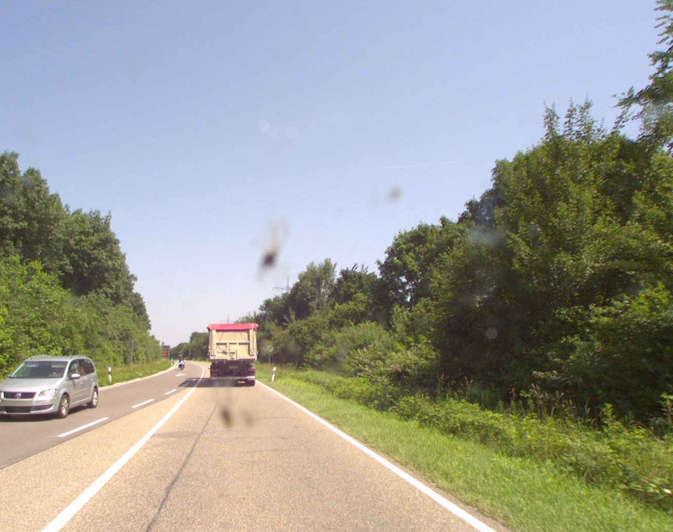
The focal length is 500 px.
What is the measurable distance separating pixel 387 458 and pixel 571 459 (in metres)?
2.40

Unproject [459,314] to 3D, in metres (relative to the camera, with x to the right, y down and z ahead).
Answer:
(3.56, 1.53, 16.04)

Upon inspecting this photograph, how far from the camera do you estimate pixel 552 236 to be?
14.7m

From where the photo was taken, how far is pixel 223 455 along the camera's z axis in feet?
24.4

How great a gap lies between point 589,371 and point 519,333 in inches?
152

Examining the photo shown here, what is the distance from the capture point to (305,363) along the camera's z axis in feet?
138

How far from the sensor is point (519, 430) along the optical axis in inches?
360

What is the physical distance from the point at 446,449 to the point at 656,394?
15.2 ft

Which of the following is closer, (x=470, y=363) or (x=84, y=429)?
(x=84, y=429)

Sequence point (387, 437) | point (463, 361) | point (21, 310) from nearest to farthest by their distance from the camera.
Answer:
point (387, 437) → point (463, 361) → point (21, 310)

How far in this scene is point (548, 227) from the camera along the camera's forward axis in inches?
583

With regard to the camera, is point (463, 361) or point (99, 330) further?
point (99, 330)

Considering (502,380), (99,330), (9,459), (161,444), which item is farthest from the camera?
(99,330)

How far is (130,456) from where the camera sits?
701 centimetres

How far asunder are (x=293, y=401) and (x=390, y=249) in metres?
33.2

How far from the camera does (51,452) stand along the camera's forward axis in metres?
7.15

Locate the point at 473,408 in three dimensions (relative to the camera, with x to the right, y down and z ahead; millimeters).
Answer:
(2987, 3208, 11617)

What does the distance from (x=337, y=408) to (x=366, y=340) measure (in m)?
17.4

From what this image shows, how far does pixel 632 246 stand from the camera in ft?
42.1

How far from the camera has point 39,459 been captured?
6602 millimetres

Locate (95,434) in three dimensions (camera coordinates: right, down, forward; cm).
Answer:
(-492, 333, 902)

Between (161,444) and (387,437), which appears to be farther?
(387,437)

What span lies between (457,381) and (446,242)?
2129cm
